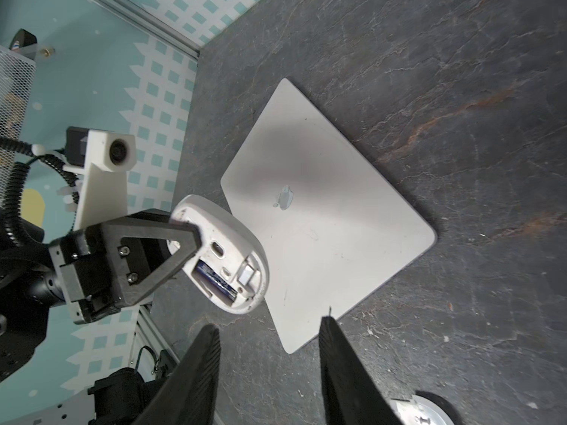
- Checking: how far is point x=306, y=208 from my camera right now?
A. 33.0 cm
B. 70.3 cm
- A
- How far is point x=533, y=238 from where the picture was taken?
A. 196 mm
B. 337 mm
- A
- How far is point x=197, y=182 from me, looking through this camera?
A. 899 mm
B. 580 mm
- B
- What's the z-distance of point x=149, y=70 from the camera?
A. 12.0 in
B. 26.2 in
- B
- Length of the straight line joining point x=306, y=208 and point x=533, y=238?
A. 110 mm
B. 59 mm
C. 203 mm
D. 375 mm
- C
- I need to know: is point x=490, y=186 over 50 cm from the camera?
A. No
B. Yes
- A
